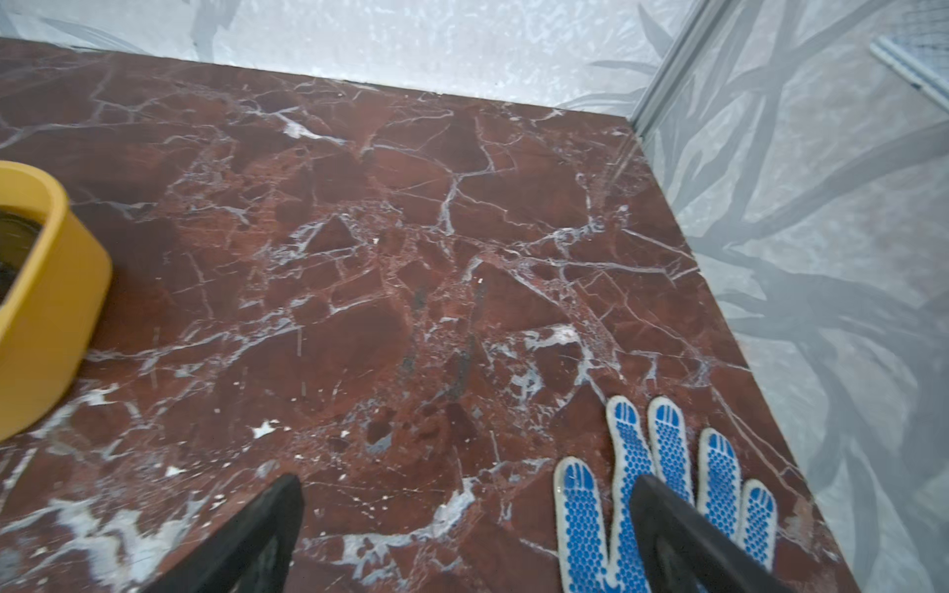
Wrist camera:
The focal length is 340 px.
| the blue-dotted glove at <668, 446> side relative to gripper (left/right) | right |
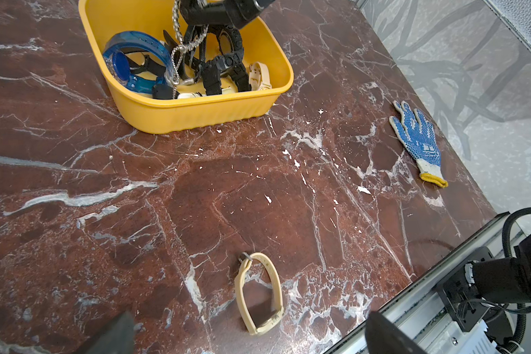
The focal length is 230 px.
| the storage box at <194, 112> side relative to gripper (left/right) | left |
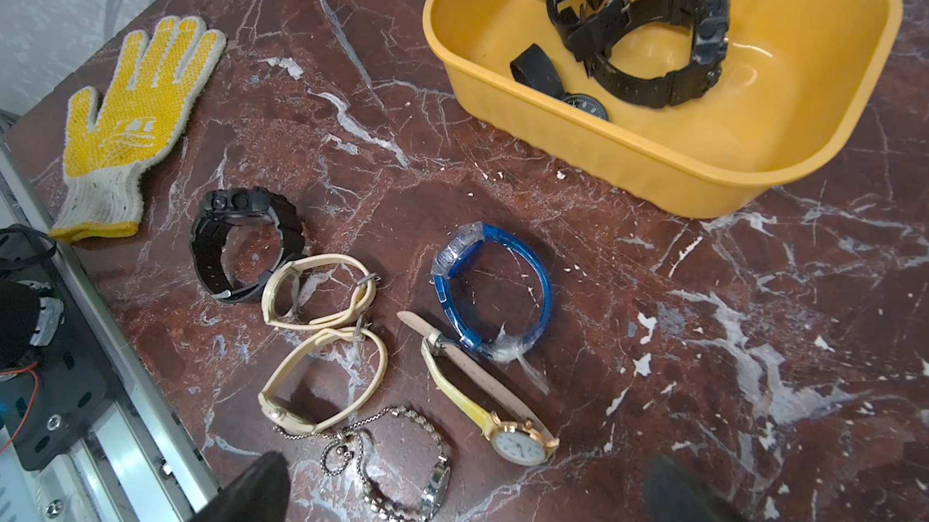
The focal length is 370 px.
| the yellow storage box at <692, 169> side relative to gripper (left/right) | right |
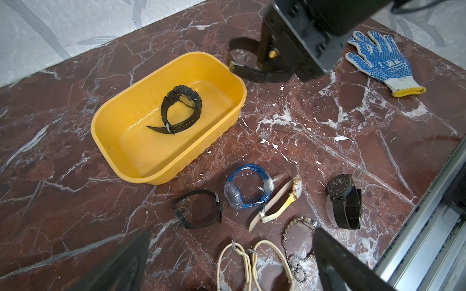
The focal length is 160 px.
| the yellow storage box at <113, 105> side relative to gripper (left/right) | left |
